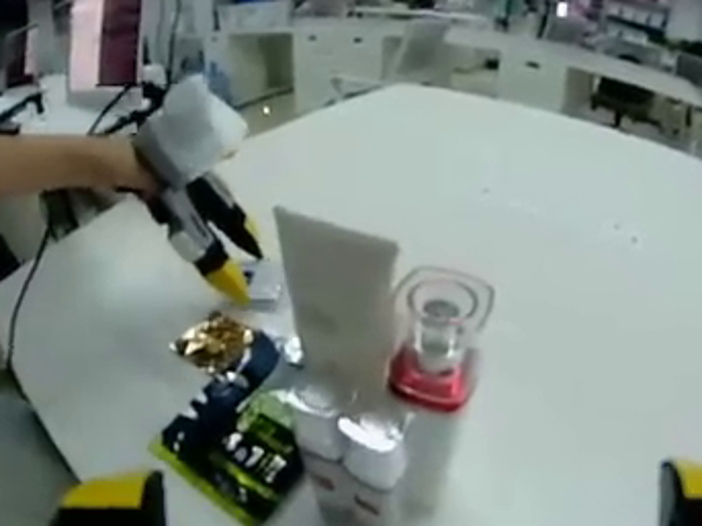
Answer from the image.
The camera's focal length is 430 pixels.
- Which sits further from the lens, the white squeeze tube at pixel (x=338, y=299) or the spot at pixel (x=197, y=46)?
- The spot at pixel (x=197, y=46)
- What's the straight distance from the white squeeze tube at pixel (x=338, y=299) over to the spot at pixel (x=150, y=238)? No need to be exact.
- 45 cm
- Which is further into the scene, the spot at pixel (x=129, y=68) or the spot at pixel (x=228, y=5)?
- The spot at pixel (x=228, y=5)
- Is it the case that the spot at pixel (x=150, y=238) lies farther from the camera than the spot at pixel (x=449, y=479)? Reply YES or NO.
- YES
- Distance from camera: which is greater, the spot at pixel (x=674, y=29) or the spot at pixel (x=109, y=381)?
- The spot at pixel (x=674, y=29)
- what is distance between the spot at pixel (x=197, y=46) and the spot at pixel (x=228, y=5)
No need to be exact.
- 48 cm
